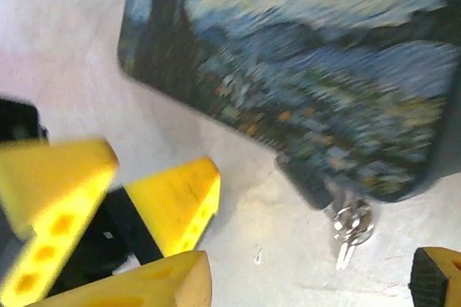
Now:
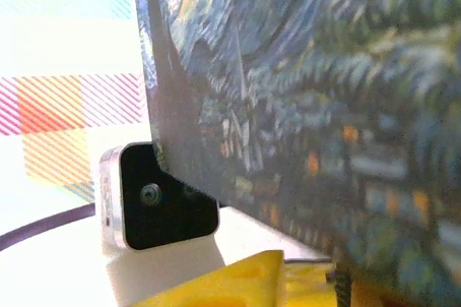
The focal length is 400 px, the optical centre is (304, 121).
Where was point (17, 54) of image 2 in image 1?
out of view
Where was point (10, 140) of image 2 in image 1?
out of view
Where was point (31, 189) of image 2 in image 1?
out of view
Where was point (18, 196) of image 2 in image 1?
out of view
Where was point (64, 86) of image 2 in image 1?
out of view
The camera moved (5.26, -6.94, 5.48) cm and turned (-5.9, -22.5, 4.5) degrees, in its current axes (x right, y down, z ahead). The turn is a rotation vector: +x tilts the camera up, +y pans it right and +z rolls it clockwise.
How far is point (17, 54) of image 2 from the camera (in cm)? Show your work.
In image 1: out of view, so can't triangulate
Estimated depth ~ 59.2 cm
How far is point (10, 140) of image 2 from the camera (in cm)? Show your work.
In image 1: out of view, so can't triangulate
Estimated depth ~ 59.2 cm
